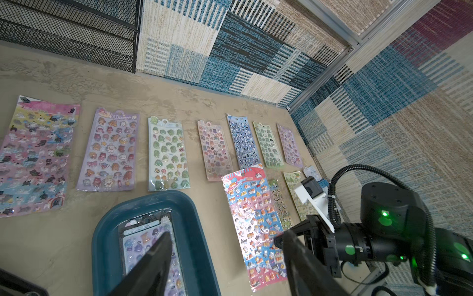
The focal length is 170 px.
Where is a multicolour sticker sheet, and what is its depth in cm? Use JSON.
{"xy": [253, 225], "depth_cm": 35.1}
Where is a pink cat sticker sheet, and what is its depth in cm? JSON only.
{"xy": [36, 156], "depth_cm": 30.0}
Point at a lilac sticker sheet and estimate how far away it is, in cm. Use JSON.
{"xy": [143, 238], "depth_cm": 32.0}
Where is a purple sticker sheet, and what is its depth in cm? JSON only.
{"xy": [108, 151], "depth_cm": 36.5}
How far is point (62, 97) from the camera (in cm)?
37.5
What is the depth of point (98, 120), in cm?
38.5
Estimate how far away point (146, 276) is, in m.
0.062
